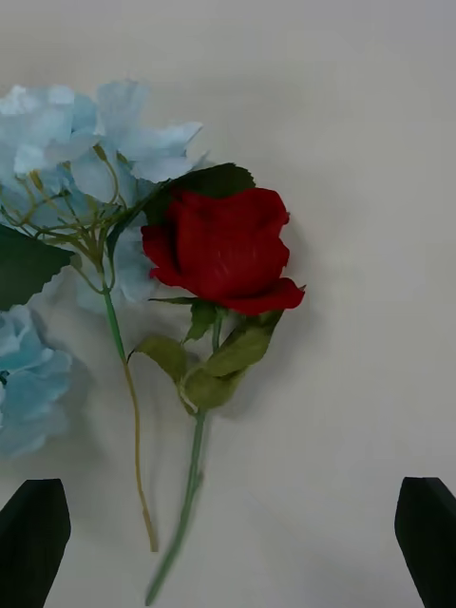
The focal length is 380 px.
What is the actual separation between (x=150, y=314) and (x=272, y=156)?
13.5 cm

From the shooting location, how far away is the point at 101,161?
18.2 cm

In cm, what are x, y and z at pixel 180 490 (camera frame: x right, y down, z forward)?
(-3.1, 13.5, 27.1)

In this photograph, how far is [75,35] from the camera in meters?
0.28

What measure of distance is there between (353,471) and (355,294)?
109 millimetres

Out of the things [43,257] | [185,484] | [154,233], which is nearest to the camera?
[43,257]

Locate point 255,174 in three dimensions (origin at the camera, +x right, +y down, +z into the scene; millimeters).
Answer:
(20, -84, 238)

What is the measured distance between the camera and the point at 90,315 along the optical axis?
0.29 metres

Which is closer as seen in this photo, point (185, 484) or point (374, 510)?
point (374, 510)

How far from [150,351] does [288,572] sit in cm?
17.4

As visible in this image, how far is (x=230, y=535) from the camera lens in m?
0.26

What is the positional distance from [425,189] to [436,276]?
4.9cm

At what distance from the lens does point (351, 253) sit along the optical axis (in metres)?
0.22

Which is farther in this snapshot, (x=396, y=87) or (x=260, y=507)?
(x=260, y=507)

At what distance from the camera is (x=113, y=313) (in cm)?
24.4

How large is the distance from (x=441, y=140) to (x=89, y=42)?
0.25 metres

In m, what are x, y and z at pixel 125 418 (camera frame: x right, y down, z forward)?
(-0.074, 0.086, 0.282)

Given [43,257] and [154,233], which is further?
[154,233]

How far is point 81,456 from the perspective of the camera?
0.981 feet

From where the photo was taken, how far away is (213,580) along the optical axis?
26.7 cm

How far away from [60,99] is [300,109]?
13.7 cm

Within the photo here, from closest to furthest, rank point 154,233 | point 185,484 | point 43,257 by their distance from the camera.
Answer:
point 43,257 → point 154,233 → point 185,484

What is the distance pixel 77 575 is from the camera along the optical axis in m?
0.31
